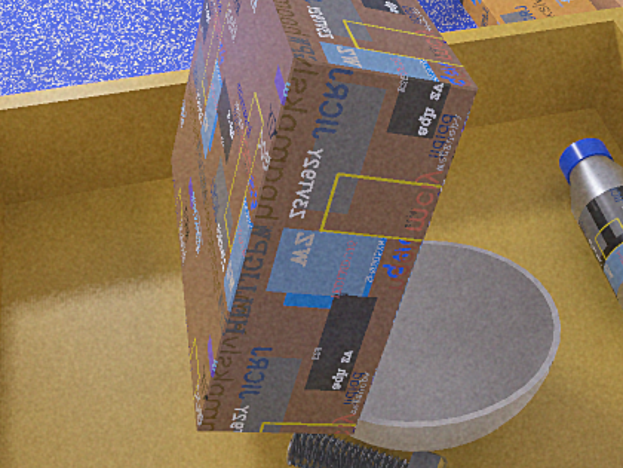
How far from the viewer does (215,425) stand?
14.73 inches

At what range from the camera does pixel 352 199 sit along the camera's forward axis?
1.064 feet

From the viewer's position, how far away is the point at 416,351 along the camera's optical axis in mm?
486

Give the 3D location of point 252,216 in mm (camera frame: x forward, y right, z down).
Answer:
(322, -19, -6)

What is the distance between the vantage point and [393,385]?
0.468 m

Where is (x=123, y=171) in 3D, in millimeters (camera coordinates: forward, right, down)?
(581, -111, -38)

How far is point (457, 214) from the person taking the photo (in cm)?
56.2

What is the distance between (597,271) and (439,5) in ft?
0.886

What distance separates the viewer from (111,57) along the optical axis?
67.7cm

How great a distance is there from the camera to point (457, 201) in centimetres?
56.9

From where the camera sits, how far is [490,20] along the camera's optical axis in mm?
659

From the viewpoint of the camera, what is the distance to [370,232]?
33.4 centimetres

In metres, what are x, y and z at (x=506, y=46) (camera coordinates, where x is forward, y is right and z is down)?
(0.564, 0.118, -0.113)
